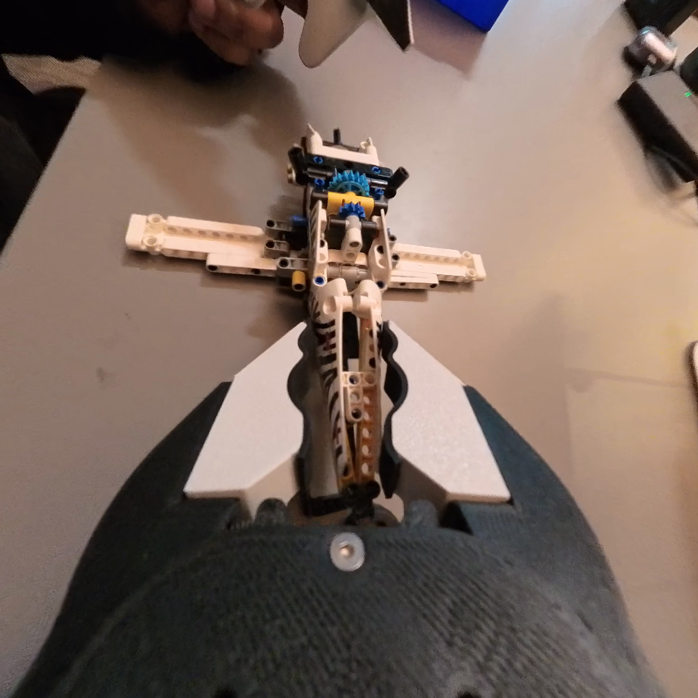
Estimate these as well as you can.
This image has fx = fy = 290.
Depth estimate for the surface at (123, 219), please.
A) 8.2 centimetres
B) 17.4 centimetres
B) 17.4 centimetres
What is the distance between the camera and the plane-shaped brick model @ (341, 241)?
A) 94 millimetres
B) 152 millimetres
B) 152 millimetres
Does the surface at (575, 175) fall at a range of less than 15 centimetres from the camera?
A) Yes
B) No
B) No
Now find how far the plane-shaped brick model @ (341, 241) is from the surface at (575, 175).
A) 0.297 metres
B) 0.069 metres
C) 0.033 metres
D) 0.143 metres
A) 0.297 metres
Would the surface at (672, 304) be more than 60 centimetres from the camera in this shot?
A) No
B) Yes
A) No
